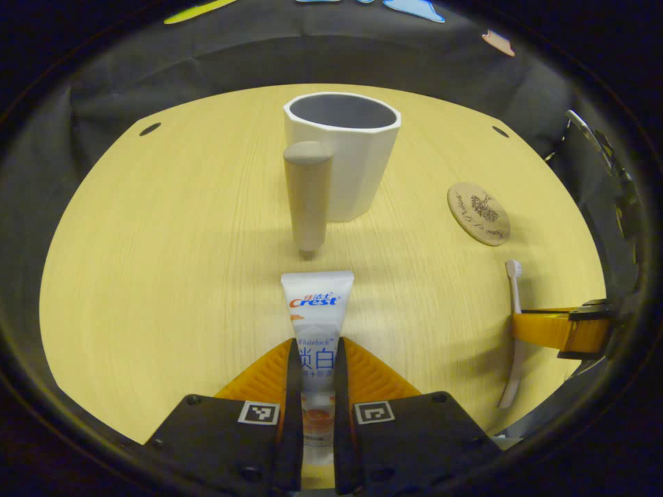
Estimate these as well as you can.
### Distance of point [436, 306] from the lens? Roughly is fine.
It's roughly 0.16 m from the lens.

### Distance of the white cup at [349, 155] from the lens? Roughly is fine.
It's roughly 0.12 m from the lens.

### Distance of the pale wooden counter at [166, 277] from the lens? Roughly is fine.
It's roughly 0.16 m from the lens.

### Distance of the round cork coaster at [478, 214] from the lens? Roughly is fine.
It's roughly 0.21 m from the lens.

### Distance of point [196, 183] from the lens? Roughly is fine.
It's roughly 0.21 m from the lens.

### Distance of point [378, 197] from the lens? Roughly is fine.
It's roughly 0.21 m from the lens.

